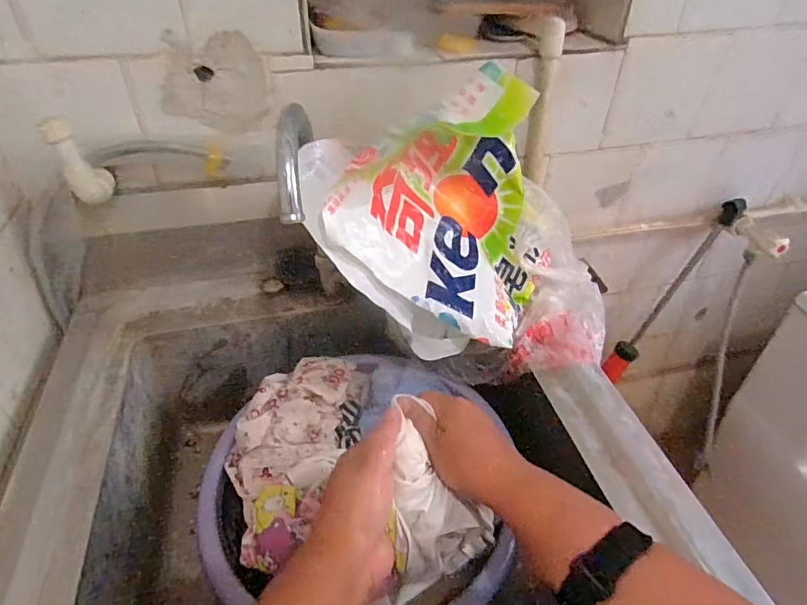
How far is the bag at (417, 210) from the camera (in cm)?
55.2
